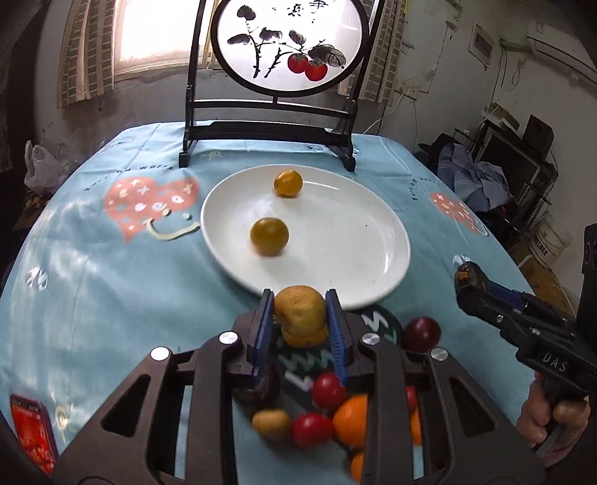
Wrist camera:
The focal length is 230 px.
Query: is a 80 mm opening between the fingers too small for the yellowish-brown fruit seen at <270, 236>?
Result: no
Query: the move from the yellowish-brown fruit seen at <270, 236> to the white plate seen at <349, 243> in camera left/right, up/down, forward/back?
Result: right 93 mm, then down 9 mm, then forward 60 mm
